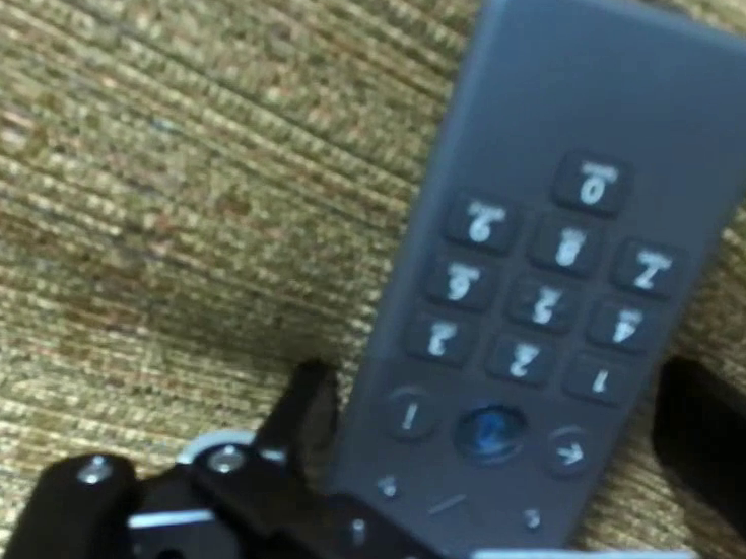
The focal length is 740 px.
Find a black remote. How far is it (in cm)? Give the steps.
Pixel: (557, 277)
Edges: (407, 228), (674, 327)
Apparent size = sqrt((674 - 407)**2 + (327 - 228)**2) = 285 px
Actual size ~ 4.7 cm
Distance = focal length * actual size / apparent size = 740 * 4.7 / 285 = 12.2 cm
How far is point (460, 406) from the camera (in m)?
0.126
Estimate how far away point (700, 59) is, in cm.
10.4
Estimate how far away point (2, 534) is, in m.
0.138
